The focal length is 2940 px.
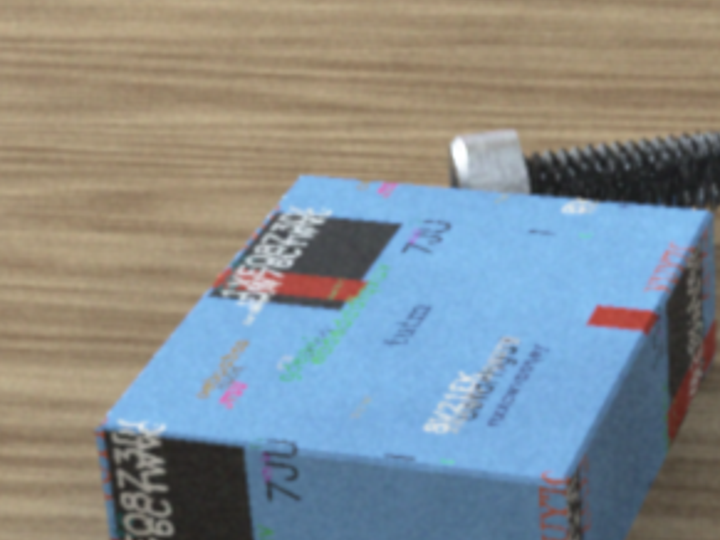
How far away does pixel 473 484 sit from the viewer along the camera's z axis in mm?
430

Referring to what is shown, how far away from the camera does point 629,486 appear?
1.514 feet

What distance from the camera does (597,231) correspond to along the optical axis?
0.49 metres

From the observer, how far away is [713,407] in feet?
1.63

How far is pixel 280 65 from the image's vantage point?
63.8 cm

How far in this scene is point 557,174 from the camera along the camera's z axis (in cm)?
53.9

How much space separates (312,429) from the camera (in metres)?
0.44

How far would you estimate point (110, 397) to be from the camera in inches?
20.29
